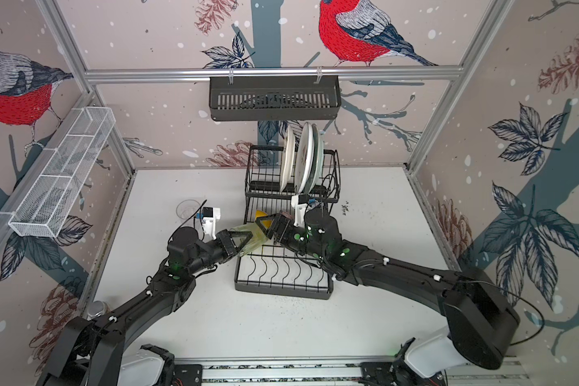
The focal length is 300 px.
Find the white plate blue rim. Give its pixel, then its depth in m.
(304, 170), 0.757 m
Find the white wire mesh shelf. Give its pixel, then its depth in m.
(67, 166), 0.811 m
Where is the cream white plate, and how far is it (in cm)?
(288, 159), 76.4 cm
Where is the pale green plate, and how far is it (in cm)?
(318, 146), 75.5 cm
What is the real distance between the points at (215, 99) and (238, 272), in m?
0.55
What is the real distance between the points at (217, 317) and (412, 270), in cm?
55.1
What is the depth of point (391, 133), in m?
1.16
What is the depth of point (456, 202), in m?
0.98
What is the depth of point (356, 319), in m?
0.84
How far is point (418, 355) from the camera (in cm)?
60.0
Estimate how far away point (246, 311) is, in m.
0.86
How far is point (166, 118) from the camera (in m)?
1.09
